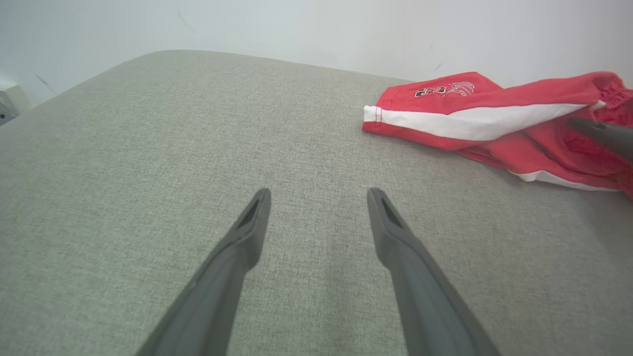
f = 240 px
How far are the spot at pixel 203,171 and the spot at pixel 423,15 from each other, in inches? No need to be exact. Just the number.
22
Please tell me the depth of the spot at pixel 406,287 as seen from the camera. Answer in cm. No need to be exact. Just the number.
7
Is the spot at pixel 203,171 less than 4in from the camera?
no
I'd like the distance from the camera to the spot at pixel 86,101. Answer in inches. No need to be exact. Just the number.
10
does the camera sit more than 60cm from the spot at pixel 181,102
no
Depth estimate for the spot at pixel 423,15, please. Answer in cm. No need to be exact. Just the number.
49
